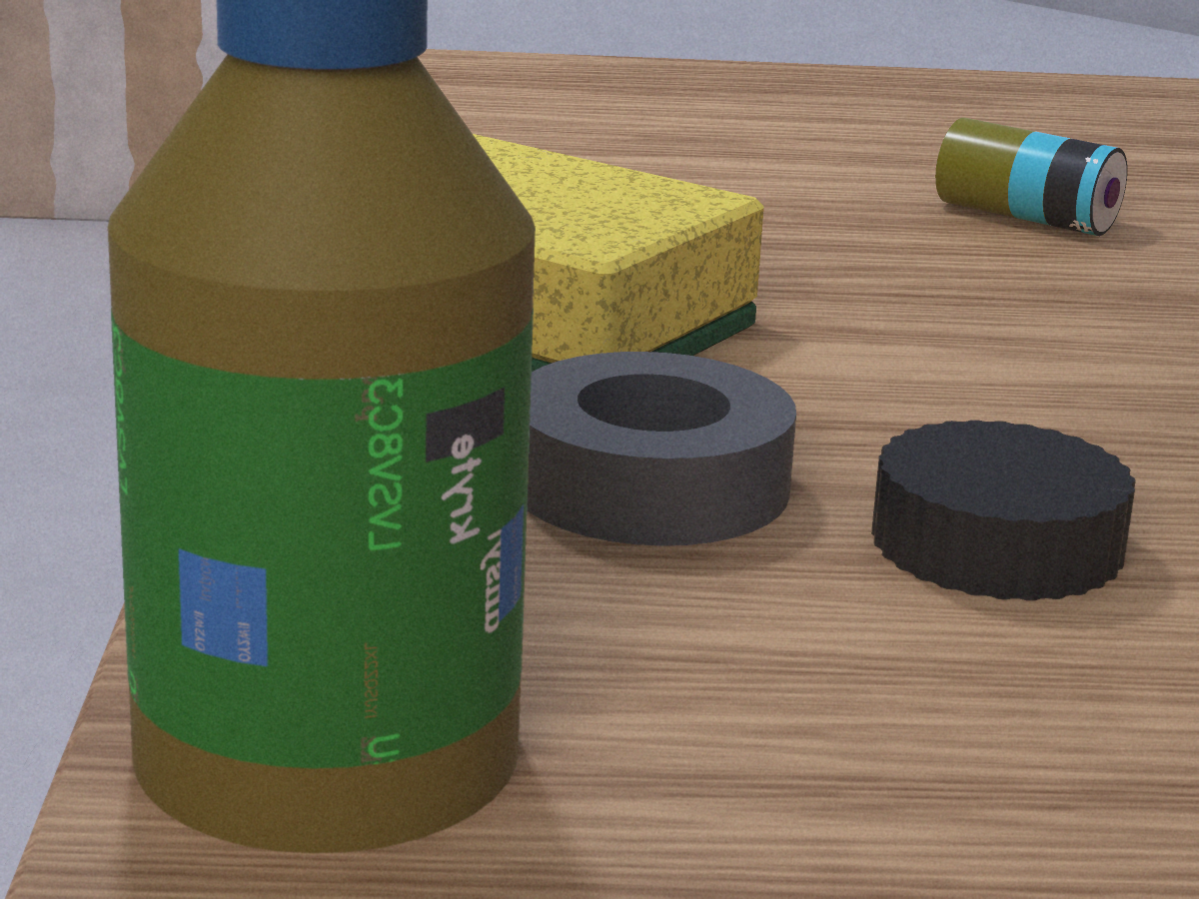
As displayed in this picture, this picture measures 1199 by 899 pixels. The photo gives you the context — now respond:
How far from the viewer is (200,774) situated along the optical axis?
33.7 cm

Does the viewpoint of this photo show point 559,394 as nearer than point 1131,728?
No

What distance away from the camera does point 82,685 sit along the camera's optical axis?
173.7 centimetres

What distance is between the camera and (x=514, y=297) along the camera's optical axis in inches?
12.71

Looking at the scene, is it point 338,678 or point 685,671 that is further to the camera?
point 685,671

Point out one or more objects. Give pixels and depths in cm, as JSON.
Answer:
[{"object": "cap", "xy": [1002, 509], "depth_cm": 42.5}]

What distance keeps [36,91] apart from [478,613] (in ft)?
8.405

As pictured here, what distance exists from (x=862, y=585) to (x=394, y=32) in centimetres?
16.7

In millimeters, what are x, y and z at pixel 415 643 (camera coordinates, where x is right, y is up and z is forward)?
(-27, -29, 328)

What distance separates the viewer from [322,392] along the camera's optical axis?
308 millimetres

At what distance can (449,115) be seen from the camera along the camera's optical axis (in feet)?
1.056

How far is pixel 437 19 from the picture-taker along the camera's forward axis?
4.009 metres

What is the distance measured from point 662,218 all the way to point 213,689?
0.235 m

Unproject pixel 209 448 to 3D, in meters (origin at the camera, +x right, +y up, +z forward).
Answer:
(-0.055, 0.000, 0.314)

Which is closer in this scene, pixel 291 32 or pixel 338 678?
pixel 291 32

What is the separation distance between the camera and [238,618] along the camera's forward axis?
0.323 metres

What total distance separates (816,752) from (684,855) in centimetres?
4.0

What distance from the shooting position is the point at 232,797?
1.102 ft
